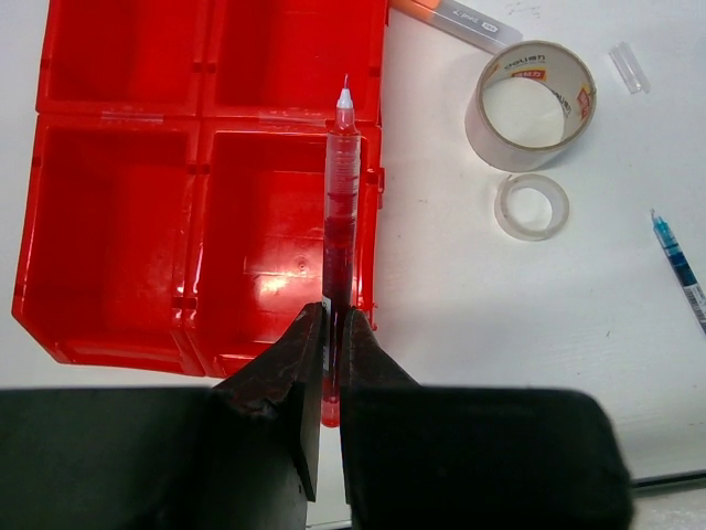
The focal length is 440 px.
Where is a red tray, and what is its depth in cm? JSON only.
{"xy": [143, 168], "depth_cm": 36.3}
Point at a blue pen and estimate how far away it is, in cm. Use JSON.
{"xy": [692, 289], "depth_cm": 32.7}
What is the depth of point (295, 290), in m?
0.349
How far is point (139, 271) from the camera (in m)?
0.360
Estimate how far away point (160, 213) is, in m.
0.363
